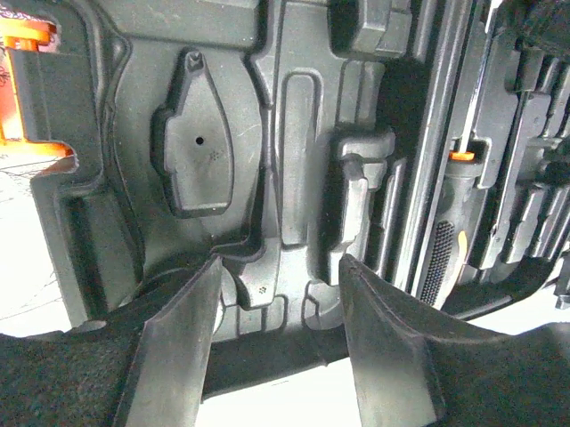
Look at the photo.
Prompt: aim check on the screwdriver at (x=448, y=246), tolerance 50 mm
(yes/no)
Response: no

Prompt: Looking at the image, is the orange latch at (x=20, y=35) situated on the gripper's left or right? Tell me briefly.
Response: It's left for the orange latch at (x=20, y=35).

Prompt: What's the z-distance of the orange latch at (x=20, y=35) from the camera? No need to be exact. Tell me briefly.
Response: Around 87 mm.

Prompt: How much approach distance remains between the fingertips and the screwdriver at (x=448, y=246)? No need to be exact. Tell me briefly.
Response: The screwdriver at (x=448, y=246): 23 mm.

